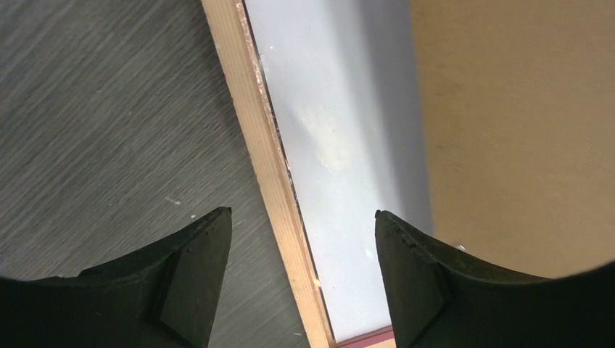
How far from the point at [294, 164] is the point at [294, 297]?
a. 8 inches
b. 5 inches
b. 5 inches
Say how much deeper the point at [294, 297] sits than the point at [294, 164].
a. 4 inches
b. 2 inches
b. 2 inches
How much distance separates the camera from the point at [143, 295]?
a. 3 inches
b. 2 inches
a. 3 inches
